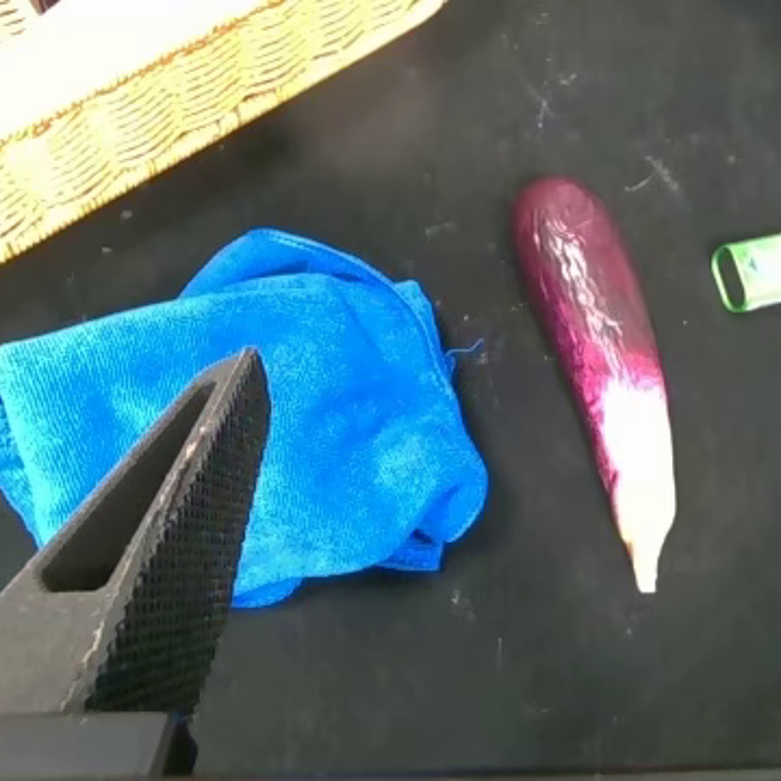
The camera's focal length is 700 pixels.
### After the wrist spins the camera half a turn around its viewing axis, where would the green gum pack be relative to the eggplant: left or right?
Left.

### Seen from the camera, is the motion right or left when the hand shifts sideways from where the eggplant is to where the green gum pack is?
Right.

